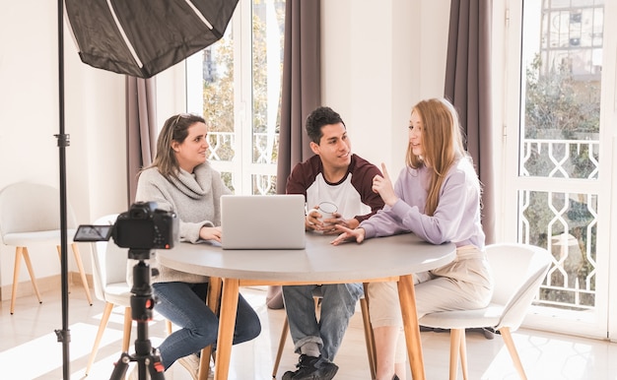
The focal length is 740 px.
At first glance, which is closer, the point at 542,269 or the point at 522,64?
the point at 542,269

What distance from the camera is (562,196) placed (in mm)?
3912

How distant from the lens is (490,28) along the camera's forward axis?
3.77 m

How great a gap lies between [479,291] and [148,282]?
1487mm

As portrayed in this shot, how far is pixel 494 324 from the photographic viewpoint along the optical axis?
108 inches

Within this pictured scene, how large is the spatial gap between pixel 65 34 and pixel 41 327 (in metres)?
2.01

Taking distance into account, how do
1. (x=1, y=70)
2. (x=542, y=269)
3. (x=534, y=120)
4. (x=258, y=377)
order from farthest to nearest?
(x=1, y=70), (x=534, y=120), (x=258, y=377), (x=542, y=269)

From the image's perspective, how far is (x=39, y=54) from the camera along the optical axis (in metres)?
4.98

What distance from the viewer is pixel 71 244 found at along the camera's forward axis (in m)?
4.90

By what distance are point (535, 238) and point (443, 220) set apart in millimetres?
1557

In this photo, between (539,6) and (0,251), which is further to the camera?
(0,251)

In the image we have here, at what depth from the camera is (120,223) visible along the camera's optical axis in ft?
5.42

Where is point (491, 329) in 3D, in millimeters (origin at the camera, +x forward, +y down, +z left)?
(3898, 739, -968)

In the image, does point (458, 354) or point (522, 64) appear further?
point (522, 64)

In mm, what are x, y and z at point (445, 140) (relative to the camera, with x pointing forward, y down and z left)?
(2830, -191, -529)

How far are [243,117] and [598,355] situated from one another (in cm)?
261

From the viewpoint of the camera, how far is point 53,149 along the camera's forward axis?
5.10 meters

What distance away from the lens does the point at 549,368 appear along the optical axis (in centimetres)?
341

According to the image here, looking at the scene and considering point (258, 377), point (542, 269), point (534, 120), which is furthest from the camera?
point (534, 120)

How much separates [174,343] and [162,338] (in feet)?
4.19

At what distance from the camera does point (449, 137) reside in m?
2.83

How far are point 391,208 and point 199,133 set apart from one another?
2.85 ft

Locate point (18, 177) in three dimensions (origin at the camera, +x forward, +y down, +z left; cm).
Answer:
(488, -8, 193)
